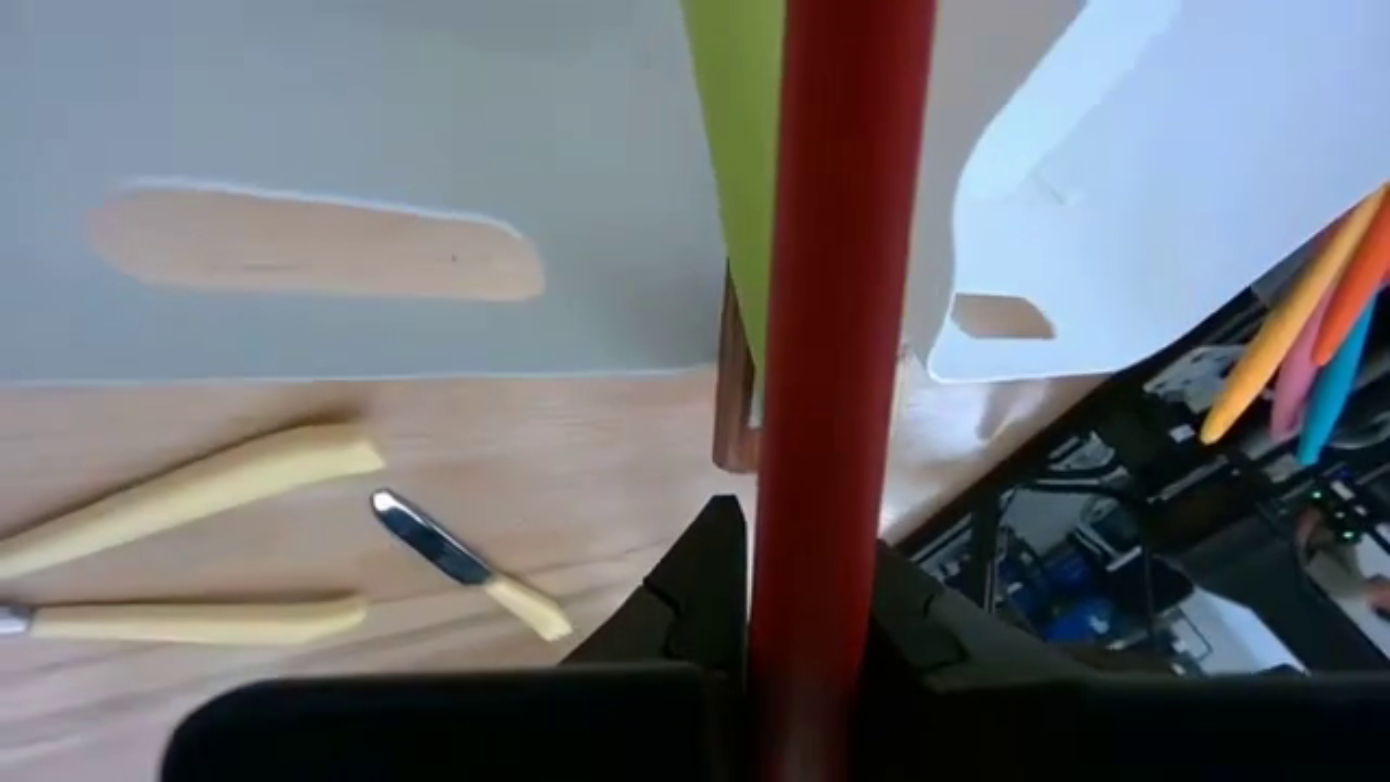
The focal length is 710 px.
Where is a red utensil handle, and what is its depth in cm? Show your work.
Pixel: (837, 326)
Edge pixels: (765, 384), (891, 394)
Size in pixels = sqrt((891 - 765)**2 + (394 - 384)**2) = 126 px
Physical size ~ 1.0 cm
Distance = focal length * physical size / size in pixels = 710 * 1.0 / 126 = 5.6 cm
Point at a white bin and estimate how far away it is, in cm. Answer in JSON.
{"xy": [392, 196], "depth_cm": 15.9}
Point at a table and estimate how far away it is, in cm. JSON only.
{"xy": [609, 470], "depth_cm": 32.0}
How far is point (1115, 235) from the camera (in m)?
0.23
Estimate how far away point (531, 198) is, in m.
0.18
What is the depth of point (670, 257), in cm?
21.7
